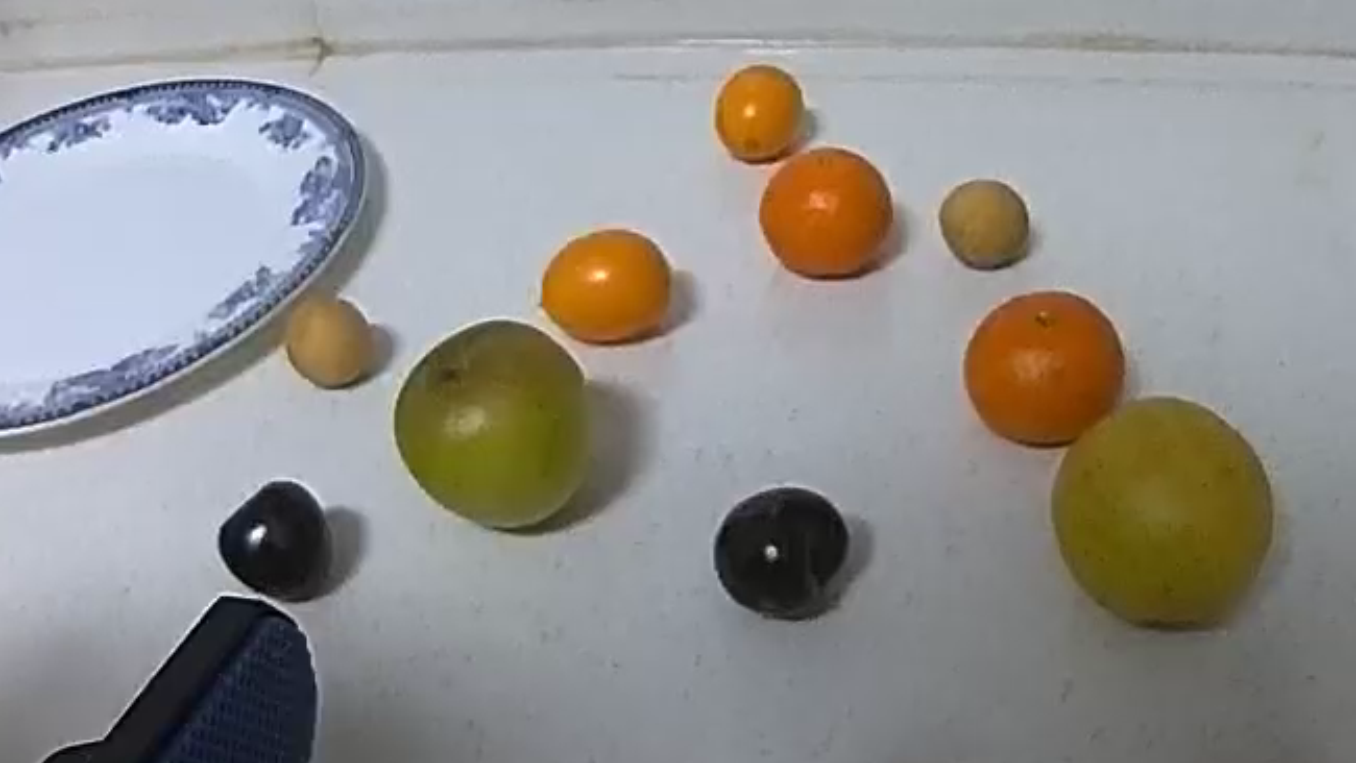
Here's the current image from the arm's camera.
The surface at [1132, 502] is 0.038 m above the work surface.
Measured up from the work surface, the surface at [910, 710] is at 0.000 m.
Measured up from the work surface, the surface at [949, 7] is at 0.018 m.
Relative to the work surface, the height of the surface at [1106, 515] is 0.034 m.
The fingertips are 0.131 m off the work surface.
